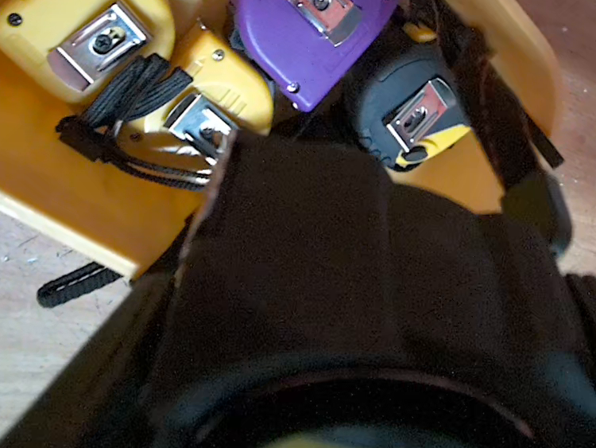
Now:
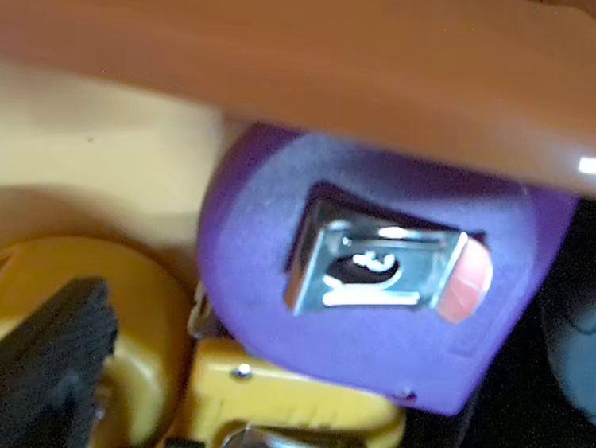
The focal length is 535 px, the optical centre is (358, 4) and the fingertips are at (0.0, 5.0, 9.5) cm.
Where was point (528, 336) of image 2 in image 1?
[348, 81]
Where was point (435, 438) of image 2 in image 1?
[287, 130]
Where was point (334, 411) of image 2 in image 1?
[245, 103]
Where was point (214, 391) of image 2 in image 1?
[199, 63]
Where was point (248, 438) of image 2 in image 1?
[194, 104]
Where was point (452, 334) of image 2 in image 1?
[328, 57]
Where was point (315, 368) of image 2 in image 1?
[264, 57]
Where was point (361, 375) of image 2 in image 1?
[282, 68]
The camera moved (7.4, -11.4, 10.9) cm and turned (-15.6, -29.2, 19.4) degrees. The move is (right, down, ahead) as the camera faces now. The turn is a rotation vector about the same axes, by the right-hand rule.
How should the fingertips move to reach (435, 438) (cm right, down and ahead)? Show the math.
Match in image 1: (287, 130)
Lens distortion: small
Without the rotation = (287, 130) rotated by (15.6, 29.2, -19.4) degrees = (589, -46)
Disparity in y = -46 − 438 = -484 px
Pixels from centre = -46 − 4 = -50 px
Depth = (focal length × move down − pixels from centre × move ahead) ÷ disparity = (535 × (-11.4) − (-50) × 10.9) ÷ (-484) = (-6099 − (-545)) ÷ (-484) = -5554 ÷ (-484) = 11.5 cm
Right of the camera ≈ 1.6 cm
Down from the camera ≈ 8.8 cm
Offset = (right, down, depth) − fingertips = (1.6, 8.8, 11.5) − (0.0, 5.0, 9.5) = (1.6, 3.8, 2.0) cm
If I closed now, would that point be between the fingertips? no
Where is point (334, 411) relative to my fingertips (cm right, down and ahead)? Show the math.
Match in image 1: (245, 103)
Lens distortion: small
Without the rotation = (245, 103) rotated by (15.6, 29.2, -19.4) degrees = (536, -59)
Disparity in y = -59 − 411 = -470 px
Pixels from centre = -59 − 4 = -63 px
Depth = (focal length × move down − pixels from centre × move ahead) ÷ disparity = (535 × (-11.4) − (-63) × 10.9) ÷ (-470) = (-6099 − (-686.7)) ÷ (-470) = -5412.3 ÷ (-470) = 11.5 cm
Right of the camera ≈ -0.5 cm
Down from the camera ≈ 8.2 cm
Offset = (right, down, depth) − fingertips = (-0.5, 8.2, 11.5) − (0.0, 5.0, 9.5) = (-0.5, 3.2, 2.0) cm
If I closed now, would that point be between the fingertips? no
